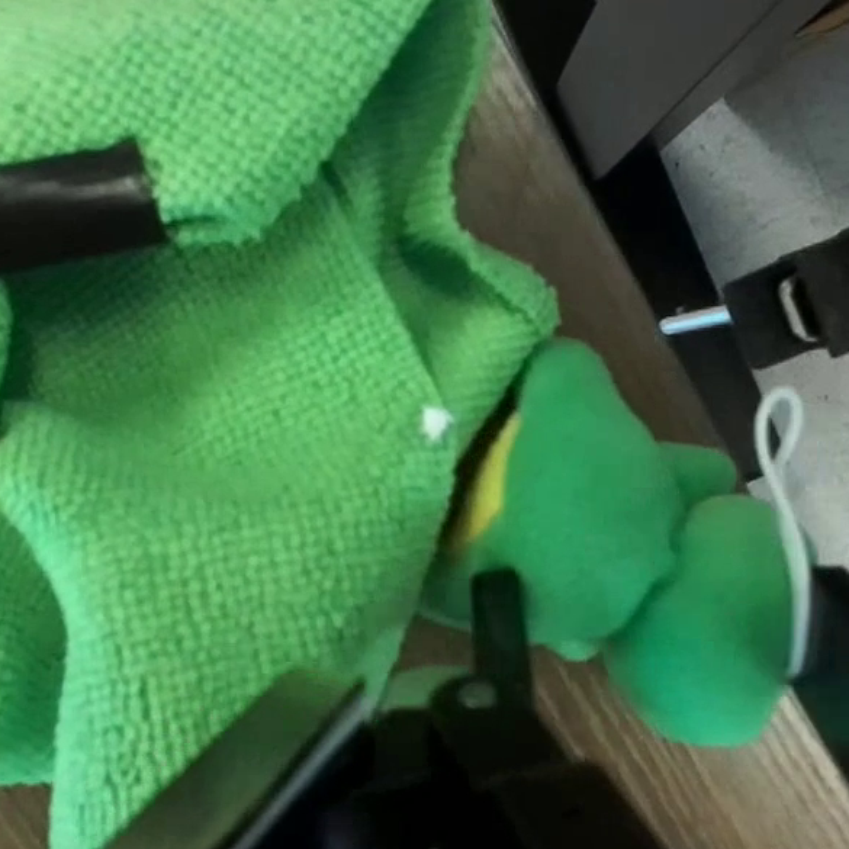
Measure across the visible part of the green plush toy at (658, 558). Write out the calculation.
Physical size ≈ 5.9 cm
Opposite edges: (477, 464), (798, 632)
Apparent size = √((798 − 477)² + (632 − 464)²) = 362 px
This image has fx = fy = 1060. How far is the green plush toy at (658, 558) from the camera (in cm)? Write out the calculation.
Distance = focal length × physical size ÷ apparent size = 1060 × 5.9 ÷ 362 = 17.3 cm
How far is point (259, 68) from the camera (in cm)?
15.4
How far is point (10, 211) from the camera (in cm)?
15.2
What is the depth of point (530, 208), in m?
0.199
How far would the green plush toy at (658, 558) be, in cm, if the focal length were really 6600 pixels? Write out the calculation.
Distance = focal length × physical size ÷ apparent size = 6600 × 5.9 ÷ 362 = 107.6 cm
